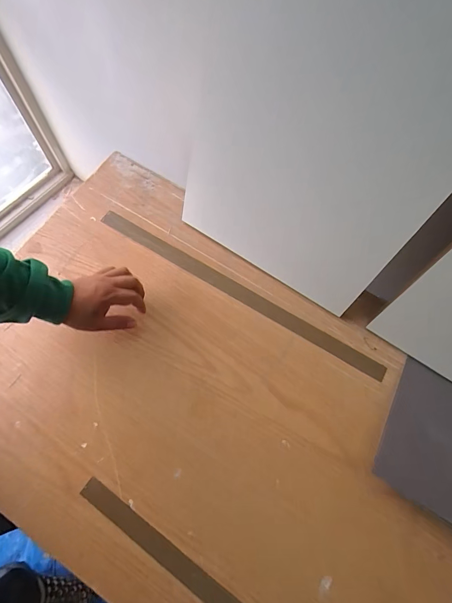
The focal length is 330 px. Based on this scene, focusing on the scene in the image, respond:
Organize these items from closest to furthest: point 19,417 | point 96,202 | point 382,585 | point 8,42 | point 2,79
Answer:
point 382,585, point 19,417, point 96,202, point 8,42, point 2,79

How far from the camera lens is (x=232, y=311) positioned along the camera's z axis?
22.94 inches

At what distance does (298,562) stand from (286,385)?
0.781 ft

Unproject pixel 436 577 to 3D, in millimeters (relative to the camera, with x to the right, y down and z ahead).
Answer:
(287, 377, 451)

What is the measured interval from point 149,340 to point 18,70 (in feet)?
3.270

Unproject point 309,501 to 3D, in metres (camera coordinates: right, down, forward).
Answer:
(0.121, 0.288, 0.476)

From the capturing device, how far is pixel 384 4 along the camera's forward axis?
0.782 ft

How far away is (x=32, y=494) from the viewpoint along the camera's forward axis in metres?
0.475

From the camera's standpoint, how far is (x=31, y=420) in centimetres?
50.8

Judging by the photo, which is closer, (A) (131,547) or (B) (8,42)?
(A) (131,547)

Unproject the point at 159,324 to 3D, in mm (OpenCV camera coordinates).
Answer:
(-115, 39, 570)

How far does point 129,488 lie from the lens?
48.0 cm

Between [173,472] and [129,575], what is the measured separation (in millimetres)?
136

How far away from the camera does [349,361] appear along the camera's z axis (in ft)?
1.826

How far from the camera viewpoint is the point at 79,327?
0.494 m

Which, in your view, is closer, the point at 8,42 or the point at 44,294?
the point at 44,294

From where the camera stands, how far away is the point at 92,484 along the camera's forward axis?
0.481 metres

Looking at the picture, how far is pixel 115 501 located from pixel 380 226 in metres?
0.620

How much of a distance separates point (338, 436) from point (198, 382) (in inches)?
9.24

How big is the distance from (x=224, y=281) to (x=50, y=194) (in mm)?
1197

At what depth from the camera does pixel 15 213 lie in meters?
1.377

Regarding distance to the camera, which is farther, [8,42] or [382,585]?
[8,42]

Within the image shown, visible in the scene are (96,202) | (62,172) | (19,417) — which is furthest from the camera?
(62,172)
